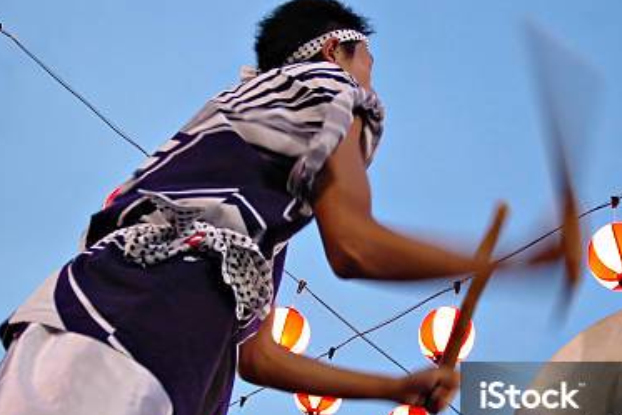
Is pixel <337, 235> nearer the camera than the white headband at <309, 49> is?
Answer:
yes
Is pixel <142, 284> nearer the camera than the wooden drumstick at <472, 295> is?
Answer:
yes
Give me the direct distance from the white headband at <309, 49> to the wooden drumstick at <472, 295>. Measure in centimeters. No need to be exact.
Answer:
approx. 54 cm
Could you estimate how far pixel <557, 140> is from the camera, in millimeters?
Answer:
approx. 1916 mm
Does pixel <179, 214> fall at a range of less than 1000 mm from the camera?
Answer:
no
